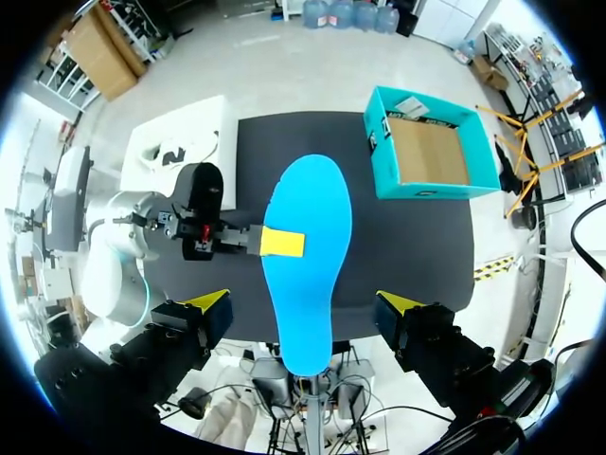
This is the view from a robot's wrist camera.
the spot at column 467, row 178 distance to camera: 53.6 cm
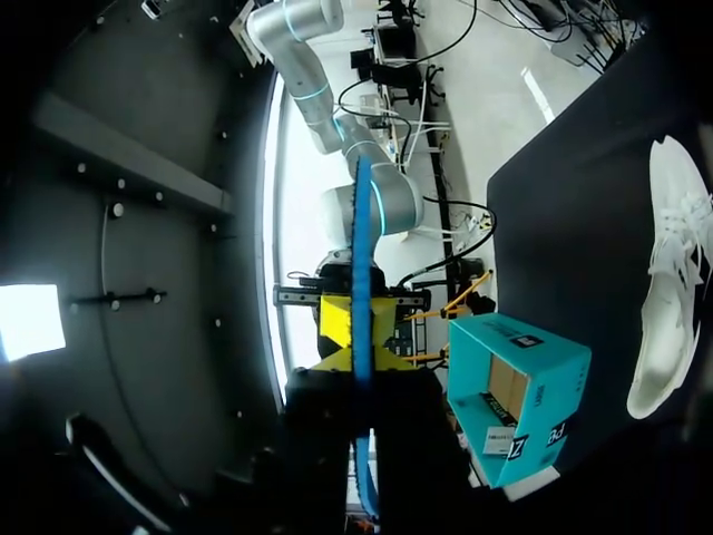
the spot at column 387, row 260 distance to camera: 315.2 cm
